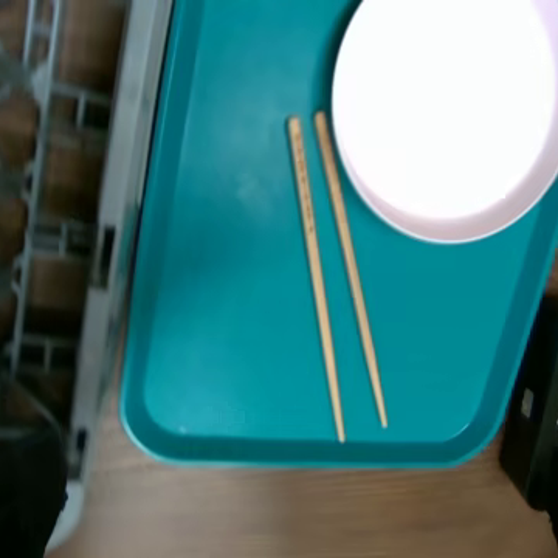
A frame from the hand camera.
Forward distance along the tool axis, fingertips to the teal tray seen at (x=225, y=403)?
About 20.9 cm along the axis.
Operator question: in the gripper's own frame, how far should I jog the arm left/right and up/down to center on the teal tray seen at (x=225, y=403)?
Shift 5.8 cm left and 16.2 cm down.
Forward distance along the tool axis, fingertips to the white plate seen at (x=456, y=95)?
About 28.7 cm along the axis.
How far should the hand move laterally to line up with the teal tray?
Roughly 5.8 cm left.
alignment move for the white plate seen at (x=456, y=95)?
I'd say 10.0 cm right and 3.6 cm up.
